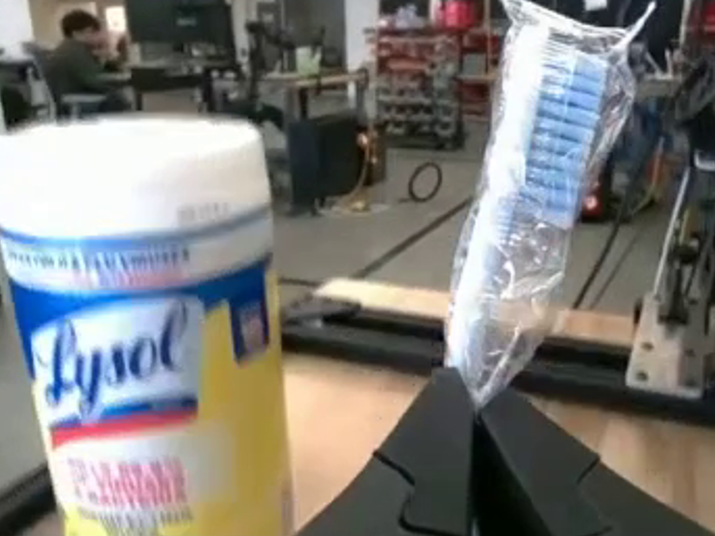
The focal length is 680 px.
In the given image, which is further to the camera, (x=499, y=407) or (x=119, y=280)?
(x=119, y=280)

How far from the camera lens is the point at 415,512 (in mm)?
63

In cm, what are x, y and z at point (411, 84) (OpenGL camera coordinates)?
(40.1, 132.9, -491.7)

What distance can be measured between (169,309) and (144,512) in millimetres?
89

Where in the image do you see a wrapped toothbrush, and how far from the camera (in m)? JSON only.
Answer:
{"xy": [534, 174], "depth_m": 0.109}

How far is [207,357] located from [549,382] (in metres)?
0.29

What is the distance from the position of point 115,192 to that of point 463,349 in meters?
0.17

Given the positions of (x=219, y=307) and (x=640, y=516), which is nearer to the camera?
(x=640, y=516)

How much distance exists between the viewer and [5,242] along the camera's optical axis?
261mm

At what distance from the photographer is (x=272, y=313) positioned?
295 mm

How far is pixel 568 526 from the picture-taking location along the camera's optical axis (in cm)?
6.0

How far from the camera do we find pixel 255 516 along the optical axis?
30.1 centimetres

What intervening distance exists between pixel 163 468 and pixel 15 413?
2084 millimetres

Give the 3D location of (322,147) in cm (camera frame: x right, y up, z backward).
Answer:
(-21.1, 74.4, -421.8)

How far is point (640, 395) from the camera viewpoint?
445 millimetres

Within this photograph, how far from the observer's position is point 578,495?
0.07m

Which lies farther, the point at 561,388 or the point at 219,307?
the point at 561,388

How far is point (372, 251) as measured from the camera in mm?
3472
